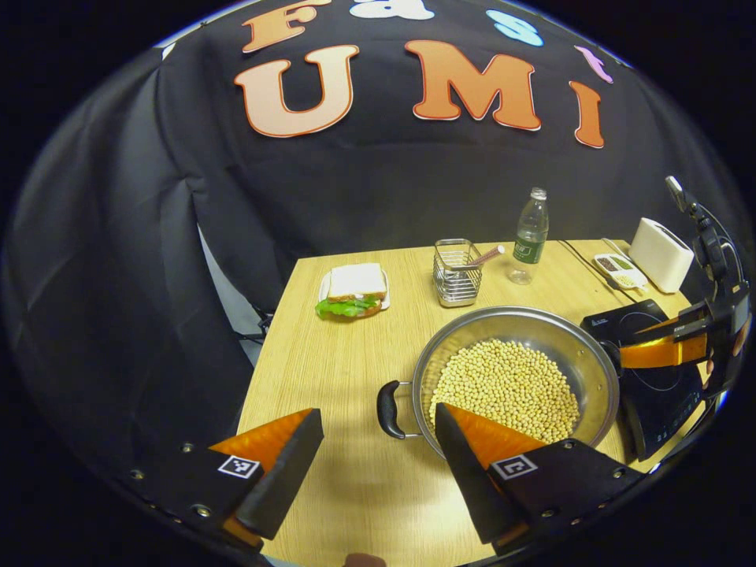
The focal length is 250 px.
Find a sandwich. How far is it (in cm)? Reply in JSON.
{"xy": [358, 288], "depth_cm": 43.1}
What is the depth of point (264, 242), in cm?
66.4
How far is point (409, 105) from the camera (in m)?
0.411
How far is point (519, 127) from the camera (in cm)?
41.4
